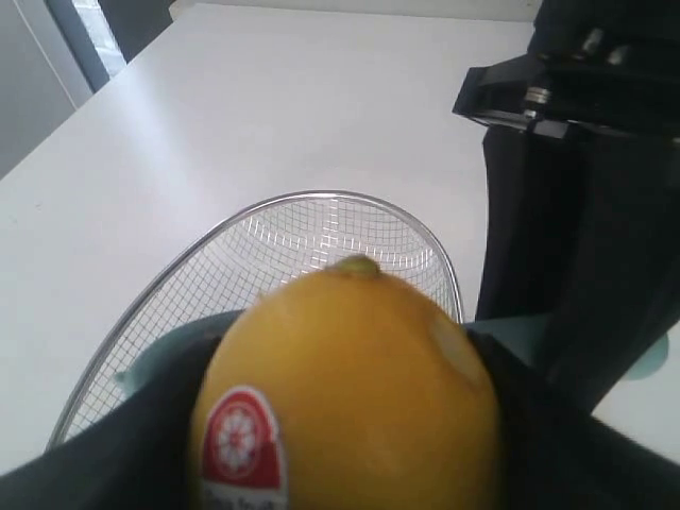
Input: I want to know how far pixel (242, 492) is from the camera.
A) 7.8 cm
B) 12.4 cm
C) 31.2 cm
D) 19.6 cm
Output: A) 7.8 cm
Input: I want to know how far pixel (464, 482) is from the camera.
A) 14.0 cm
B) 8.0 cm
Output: B) 8.0 cm
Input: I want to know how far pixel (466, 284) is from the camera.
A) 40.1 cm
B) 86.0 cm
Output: A) 40.1 cm
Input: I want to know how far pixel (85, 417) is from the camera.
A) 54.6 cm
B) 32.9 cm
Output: B) 32.9 cm
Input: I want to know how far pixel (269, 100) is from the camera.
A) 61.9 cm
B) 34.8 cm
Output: A) 61.9 cm
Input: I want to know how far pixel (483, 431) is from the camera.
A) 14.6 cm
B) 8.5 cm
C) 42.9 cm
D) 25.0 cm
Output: B) 8.5 cm
